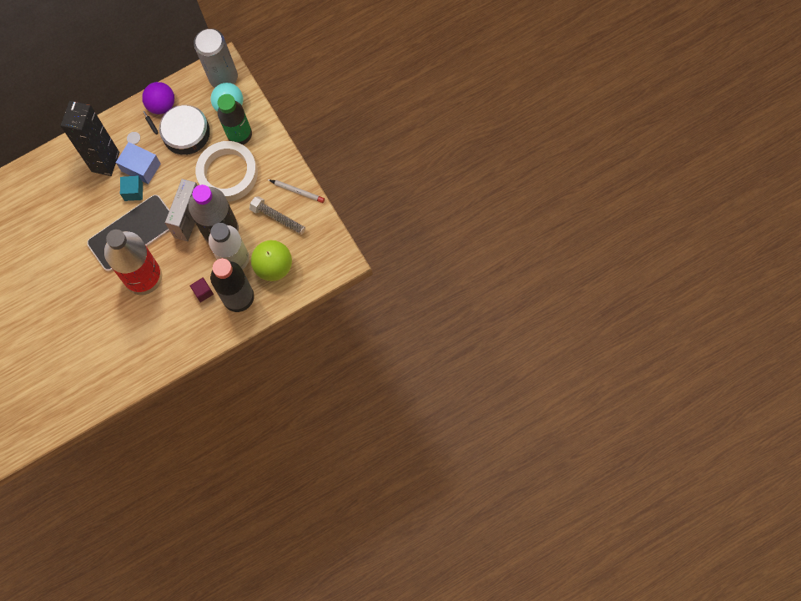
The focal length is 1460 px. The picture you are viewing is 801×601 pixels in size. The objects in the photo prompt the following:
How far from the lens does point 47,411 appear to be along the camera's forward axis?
244.3cm

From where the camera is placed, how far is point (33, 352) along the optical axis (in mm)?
2479

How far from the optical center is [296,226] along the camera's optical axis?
2.496m

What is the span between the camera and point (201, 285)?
246.5cm

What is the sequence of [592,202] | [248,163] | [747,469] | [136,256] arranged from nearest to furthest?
[136,256]
[248,163]
[747,469]
[592,202]

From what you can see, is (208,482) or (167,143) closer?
(167,143)

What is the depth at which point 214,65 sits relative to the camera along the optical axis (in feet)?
8.275

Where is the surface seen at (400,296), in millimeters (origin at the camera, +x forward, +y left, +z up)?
(3196, 1, 8)

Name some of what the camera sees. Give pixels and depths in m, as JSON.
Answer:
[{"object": "box", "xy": [90, 138], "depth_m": 2.442}]

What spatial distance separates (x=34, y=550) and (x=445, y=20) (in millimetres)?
1501

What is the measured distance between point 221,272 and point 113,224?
29.7cm

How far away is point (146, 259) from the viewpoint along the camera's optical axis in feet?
7.885

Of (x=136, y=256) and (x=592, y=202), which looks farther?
(x=592, y=202)

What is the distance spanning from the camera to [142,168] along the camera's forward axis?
253.3cm

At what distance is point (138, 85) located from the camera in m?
3.134

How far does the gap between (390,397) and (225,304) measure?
29.73 inches

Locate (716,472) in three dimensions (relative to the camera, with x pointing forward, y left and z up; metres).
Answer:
(3.019, -0.651, -0.355)

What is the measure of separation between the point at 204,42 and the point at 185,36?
23.50 inches
